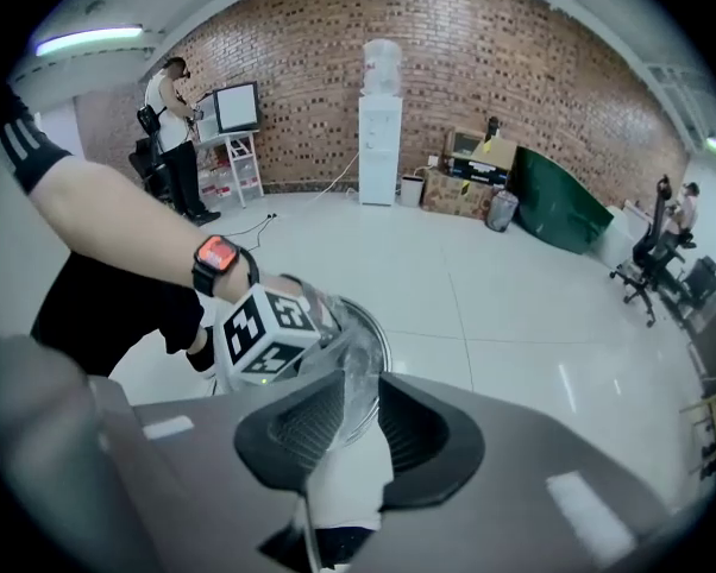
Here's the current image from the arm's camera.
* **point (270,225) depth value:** 126 cm
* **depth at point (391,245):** 100 cm
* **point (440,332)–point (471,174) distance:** 133 cm
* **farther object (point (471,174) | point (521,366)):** Point (471,174)
